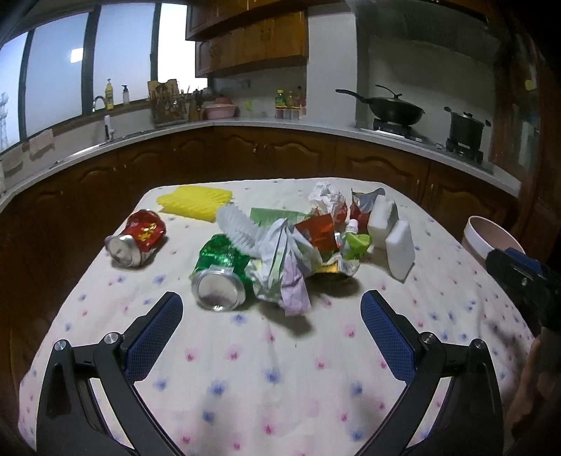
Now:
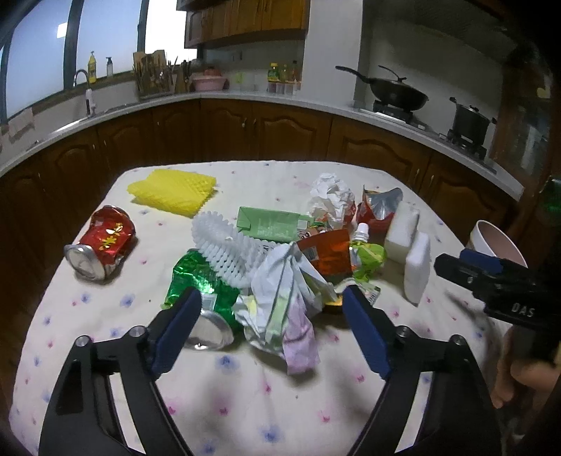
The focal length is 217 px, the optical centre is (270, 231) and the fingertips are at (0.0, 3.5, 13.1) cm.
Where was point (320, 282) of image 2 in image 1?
[308, 247]
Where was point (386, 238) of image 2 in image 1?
[368, 225]
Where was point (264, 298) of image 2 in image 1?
[267, 256]
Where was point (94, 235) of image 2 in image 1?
[131, 231]
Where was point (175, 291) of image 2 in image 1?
[200, 268]
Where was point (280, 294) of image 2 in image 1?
[278, 251]
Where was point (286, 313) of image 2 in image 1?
[282, 263]
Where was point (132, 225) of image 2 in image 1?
[164, 225]
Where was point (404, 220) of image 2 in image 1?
[381, 208]
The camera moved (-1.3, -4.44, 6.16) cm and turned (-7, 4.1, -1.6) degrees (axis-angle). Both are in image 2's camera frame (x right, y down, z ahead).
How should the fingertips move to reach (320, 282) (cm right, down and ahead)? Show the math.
In image 1: (308, 247)
Lens distortion: small
Without the rotation = (308, 247) rotated by (7, -4.1, 1.6) degrees = (292, 221)
Parallax in y = 221 − 282 = -61 px
Pixels from centre = 221 − 231 = -10 px
Depth = (focal length × move down − pixels from centre × move ahead) / parallax = (217 × (-4.44) − (-10) × 6.16) / (-61) = (-963.48 − (-61.6)) / (-61) = -901.88 / (-61) = 14.8 cm
Right of the camera ≈ 3.6 cm
Down from the camera ≈ 3.7 cm
Offset = (right, down, depth) − fingertips = (3.6, 3.7, 14.8) − (0.0, 3.5, 13.1) = (3.6, 0.2, 1.7) cm
Between the fingers? no
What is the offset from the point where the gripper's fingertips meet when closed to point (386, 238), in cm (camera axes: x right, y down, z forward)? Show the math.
In image 1: (368, 225)
Lens distortion: significant, but it mostly cancels in the depth
Without the rotation = (368, 225) rotated by (7, -4.1, 1.6) degrees = (351, 201)
Parallax in y = 201 − 238 = -37 px
Pixels from centre = 201 − 231 = -30 px
Depth = (focal length × move down − pixels from centre × move ahead) / parallax = (217 × (-4.44) − (-30) × 6.16) / (-37) = (-963.48 − (-184.8)) / (-37) = -778.68 / (-37) = 21.0 cm
Right of the camera ≈ 12.6 cm
Down from the camera ≈ 0.8 cm
Offset = (right, down, depth) − fingertips = (12.6, 0.8, 21.0) − (0.0, 3.5, 13.1) = (12.6, -2.7, 7.9) cm
Between the fingers? no
